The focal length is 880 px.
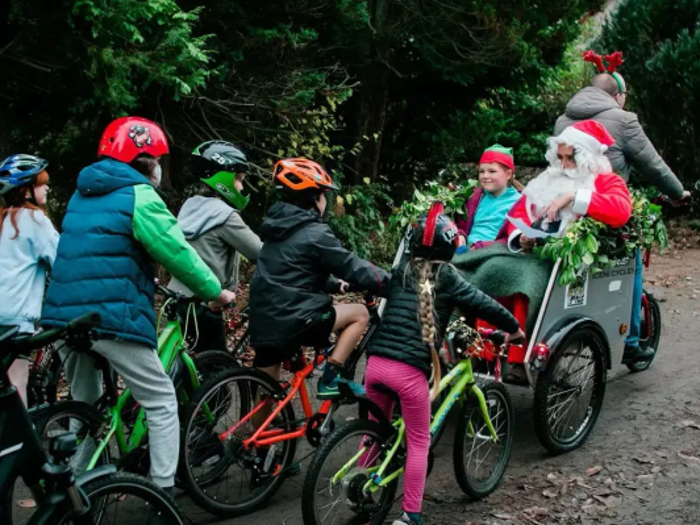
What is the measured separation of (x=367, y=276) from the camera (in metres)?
4.64

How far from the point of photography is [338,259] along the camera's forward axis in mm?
4687

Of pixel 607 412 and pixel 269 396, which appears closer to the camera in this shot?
pixel 269 396

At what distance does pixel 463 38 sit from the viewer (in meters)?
11.2

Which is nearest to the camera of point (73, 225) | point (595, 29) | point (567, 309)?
point (73, 225)

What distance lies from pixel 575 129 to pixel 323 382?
2625 millimetres

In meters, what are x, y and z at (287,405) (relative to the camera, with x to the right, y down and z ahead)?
(-0.34, 0.79, 4.86)

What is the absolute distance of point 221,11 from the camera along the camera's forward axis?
8.38m

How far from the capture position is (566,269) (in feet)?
17.9

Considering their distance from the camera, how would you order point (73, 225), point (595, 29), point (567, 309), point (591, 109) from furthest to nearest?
point (595, 29) → point (591, 109) → point (567, 309) → point (73, 225)

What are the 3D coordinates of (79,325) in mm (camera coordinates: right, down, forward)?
(-946, 221, 3079)

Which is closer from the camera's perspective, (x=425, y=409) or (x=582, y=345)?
(x=425, y=409)

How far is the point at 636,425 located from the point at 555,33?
24.1 feet

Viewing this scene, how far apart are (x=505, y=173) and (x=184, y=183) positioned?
14.7ft

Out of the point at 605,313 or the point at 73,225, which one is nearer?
the point at 73,225

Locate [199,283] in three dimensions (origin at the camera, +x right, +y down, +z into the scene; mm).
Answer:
(-732, 102, 4284)

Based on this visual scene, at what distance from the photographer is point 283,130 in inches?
352

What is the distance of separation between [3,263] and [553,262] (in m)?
3.31

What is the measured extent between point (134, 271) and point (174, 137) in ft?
16.3

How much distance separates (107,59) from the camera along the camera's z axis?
6632 millimetres

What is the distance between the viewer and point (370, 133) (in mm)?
12231

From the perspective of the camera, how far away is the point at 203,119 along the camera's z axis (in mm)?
8926

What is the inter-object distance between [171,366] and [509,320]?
1.83 m
